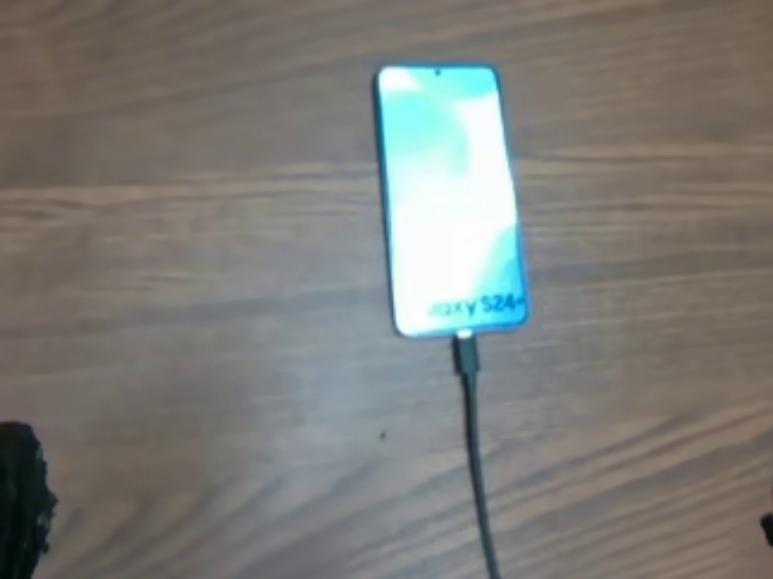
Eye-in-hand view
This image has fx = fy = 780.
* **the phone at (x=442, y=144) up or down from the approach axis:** down
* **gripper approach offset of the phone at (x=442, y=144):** 34.6 cm
